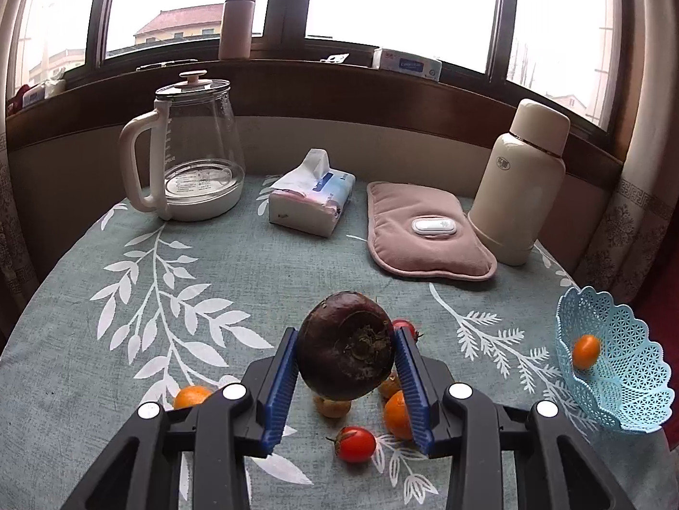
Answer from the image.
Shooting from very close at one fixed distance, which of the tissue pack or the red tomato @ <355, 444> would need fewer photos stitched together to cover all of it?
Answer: the red tomato
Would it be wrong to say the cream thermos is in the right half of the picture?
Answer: no
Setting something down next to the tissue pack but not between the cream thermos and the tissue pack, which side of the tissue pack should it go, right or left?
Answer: left
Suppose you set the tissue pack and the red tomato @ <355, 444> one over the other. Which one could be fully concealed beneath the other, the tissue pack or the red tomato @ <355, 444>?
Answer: the red tomato
